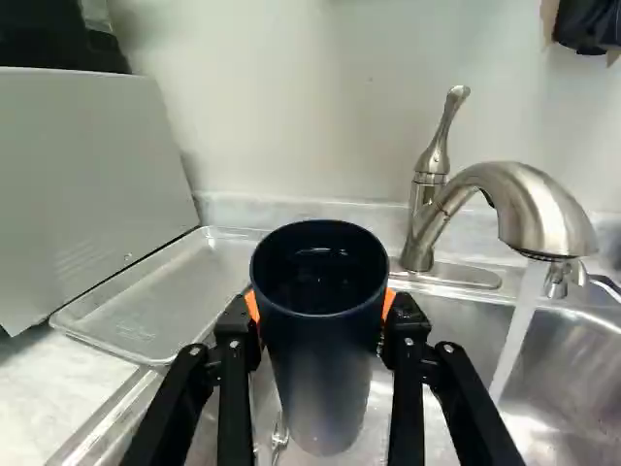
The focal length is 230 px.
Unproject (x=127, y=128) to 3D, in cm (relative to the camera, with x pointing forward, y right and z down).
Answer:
(37.7, -31.5, -18.8)

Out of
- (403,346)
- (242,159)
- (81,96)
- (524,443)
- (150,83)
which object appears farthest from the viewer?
(242,159)

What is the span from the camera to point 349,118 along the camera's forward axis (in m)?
0.423

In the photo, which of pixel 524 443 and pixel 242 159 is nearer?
pixel 524 443

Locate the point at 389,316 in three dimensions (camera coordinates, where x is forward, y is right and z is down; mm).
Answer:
(131, 40, 42)

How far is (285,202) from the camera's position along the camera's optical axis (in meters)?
0.511

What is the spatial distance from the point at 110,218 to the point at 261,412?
15.98 inches

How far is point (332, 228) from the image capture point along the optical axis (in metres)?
0.158

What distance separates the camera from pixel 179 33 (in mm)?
432

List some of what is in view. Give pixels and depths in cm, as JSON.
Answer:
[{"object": "sink", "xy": [572, 365], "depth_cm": 31.9}]

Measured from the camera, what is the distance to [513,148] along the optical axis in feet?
1.239

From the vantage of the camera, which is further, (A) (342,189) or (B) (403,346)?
(A) (342,189)

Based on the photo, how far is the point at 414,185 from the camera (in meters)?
0.339

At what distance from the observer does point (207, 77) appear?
45.6 cm

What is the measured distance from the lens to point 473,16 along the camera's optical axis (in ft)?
1.047

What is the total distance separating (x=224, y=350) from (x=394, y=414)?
0.274ft

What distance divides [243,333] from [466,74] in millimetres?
468

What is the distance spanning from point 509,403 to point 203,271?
22.98 inches
